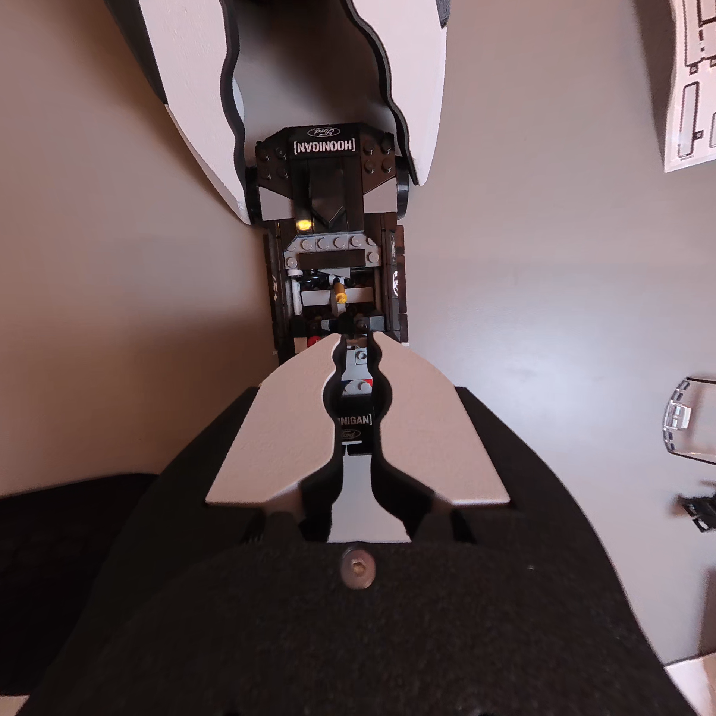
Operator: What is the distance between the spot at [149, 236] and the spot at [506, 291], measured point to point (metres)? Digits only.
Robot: 0.206
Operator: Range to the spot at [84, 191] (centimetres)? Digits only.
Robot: 16.7
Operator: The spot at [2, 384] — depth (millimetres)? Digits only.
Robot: 182
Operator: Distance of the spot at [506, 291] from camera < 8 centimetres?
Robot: No.
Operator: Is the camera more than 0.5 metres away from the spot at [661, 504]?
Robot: No.
